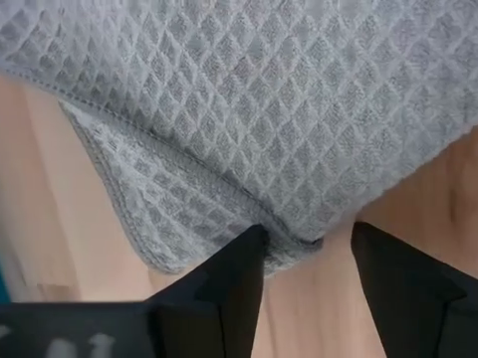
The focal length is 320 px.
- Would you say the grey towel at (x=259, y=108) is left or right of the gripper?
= left
